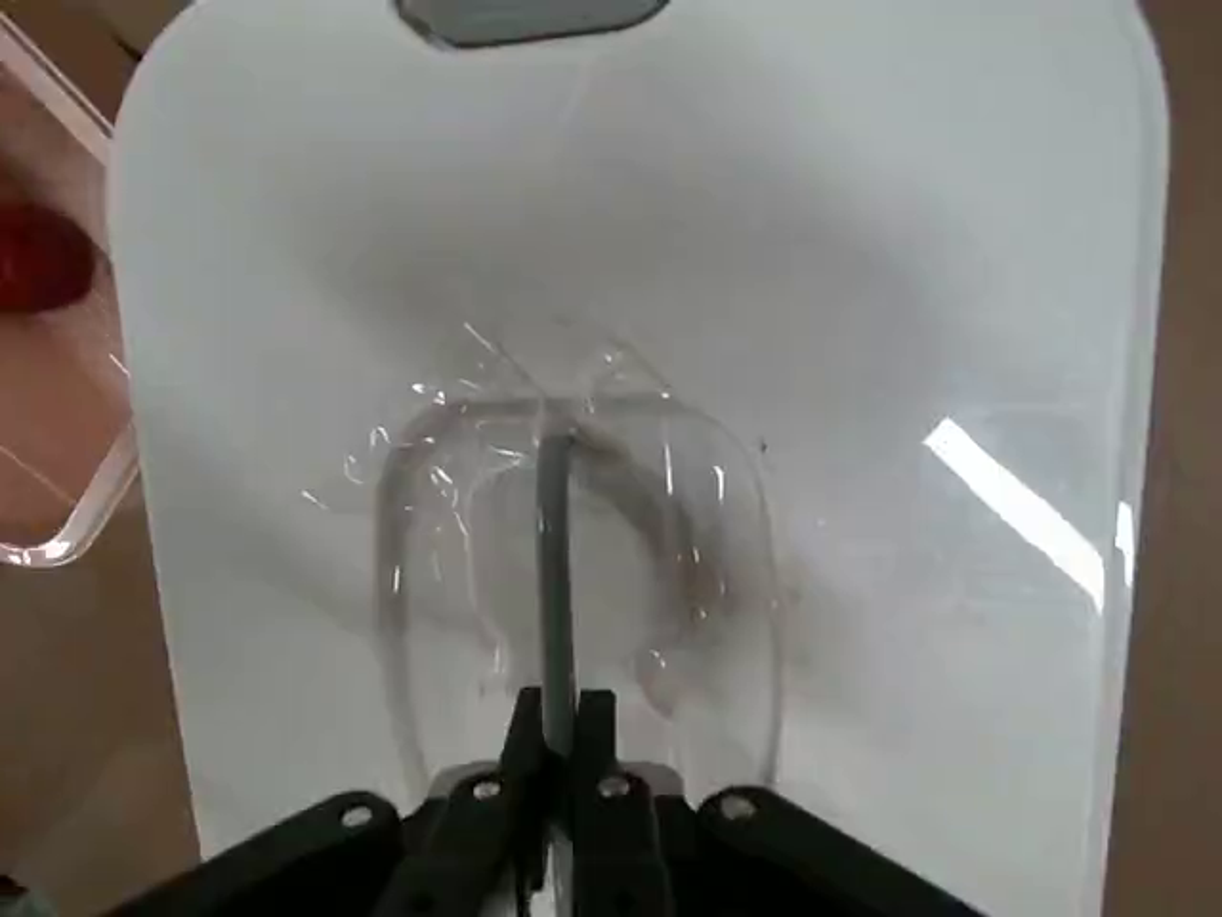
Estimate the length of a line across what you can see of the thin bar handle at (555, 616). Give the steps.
Physical span ≈ 7.1 cm
Edges: (555, 753), (557, 430)
Span in the image = √((557 - 555)² + (753 - 430)²) = 323 px
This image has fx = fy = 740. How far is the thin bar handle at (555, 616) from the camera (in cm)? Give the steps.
Depth = focal length × physical span / span in the image = 740 × 7.1 / 323 = 16.3 cm
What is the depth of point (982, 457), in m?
0.16
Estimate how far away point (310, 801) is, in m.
0.20
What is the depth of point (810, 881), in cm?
8.6
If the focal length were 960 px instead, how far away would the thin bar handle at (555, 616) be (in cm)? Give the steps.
Depth = focal length × physical span / span in the image = 960 × 7.1 / 323 = 21.1 cm
